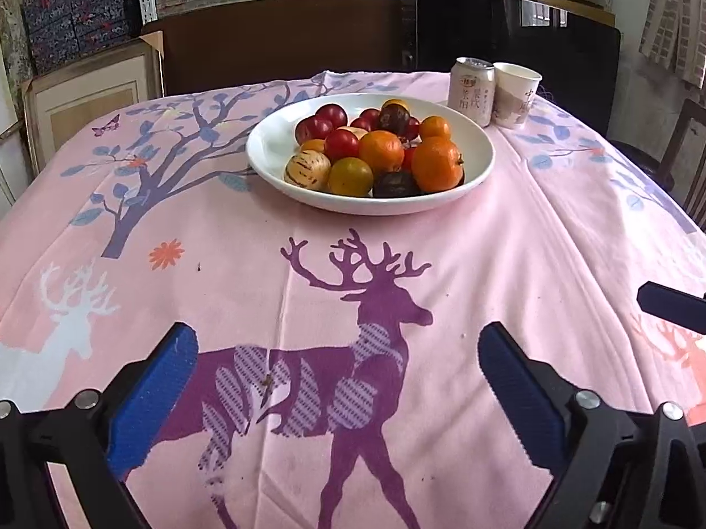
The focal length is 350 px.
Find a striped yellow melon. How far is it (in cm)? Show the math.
Position in the image: (307, 167)
Edges: (287, 162), (327, 175)
Apparent size = √((327 − 287)² + (175 − 162)²) = 42 px
Real size ≈ 3.4 cm
Depth = focal length × real size / apparent size = 350 × 3.4 / 42 = 28.3 cm
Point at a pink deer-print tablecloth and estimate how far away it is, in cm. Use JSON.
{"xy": [513, 242], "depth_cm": 26.8}
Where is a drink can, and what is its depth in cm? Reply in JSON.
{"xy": [472, 90], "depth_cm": 40.7}
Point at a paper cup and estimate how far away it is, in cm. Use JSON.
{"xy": [516, 95], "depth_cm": 40.4}
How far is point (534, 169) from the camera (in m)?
0.35
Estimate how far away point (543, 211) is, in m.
0.30
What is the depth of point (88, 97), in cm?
94.4
